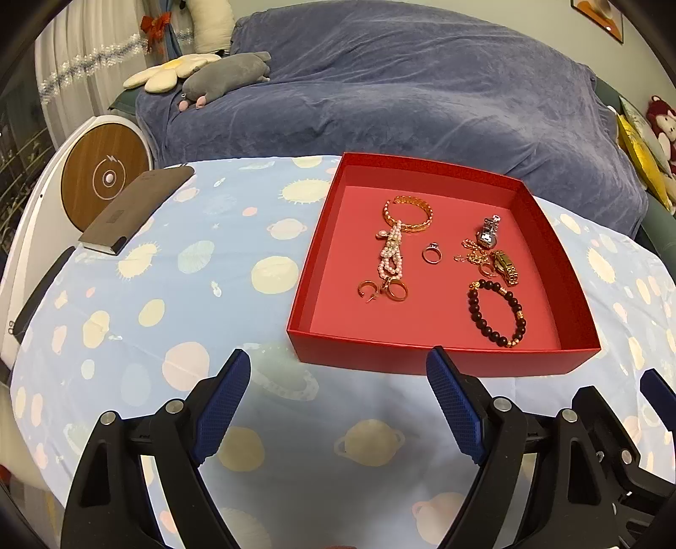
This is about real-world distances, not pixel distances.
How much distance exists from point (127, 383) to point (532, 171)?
1023 mm

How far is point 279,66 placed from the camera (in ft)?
3.072

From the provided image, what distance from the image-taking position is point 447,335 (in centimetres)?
19.5

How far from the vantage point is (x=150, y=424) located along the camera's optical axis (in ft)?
0.177

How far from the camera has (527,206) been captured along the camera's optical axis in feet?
0.829

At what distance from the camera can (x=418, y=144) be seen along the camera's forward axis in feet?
2.211

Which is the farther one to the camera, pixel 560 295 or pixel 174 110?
pixel 174 110

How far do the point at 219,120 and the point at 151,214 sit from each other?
656 mm

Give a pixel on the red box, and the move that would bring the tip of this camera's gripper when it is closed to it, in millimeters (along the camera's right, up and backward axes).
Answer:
[401, 357], offset (38, -10, -23)

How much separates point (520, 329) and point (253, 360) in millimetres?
224

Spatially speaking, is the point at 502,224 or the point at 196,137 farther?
the point at 196,137

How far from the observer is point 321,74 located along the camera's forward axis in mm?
870

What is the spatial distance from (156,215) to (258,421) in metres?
0.336

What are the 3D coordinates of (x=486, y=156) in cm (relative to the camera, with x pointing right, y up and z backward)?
(44.6, 38.6, -63.4)

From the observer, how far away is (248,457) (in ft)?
0.460

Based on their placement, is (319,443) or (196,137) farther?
(196,137)

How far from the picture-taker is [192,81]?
0.700 metres

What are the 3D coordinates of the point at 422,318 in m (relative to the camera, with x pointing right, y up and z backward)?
(0.067, -0.028, -0.206)
